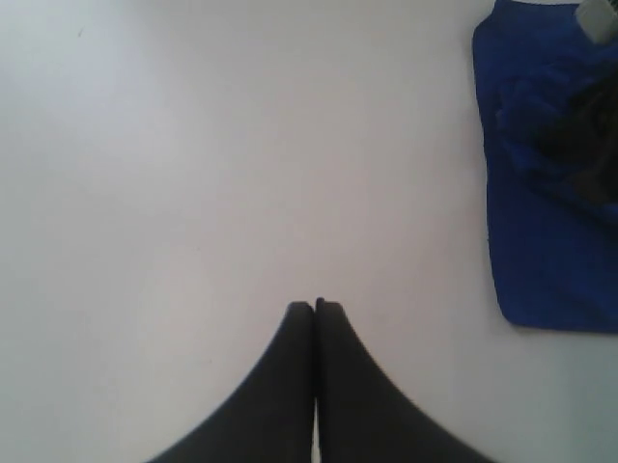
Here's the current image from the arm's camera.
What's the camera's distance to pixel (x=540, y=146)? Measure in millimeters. 373 millimetres
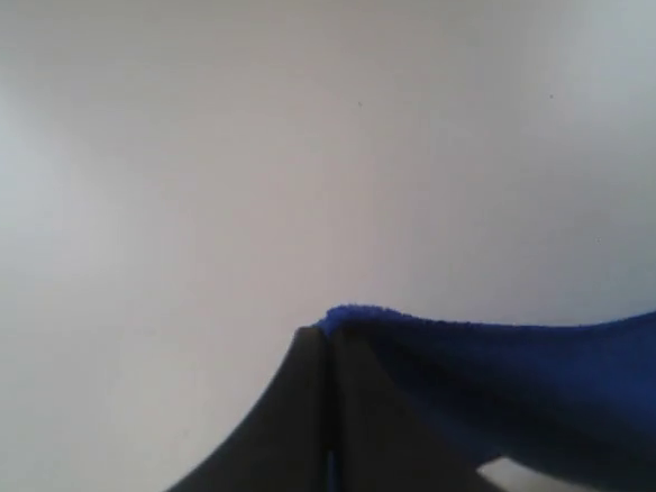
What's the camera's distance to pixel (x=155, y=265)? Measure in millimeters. 473 millimetres
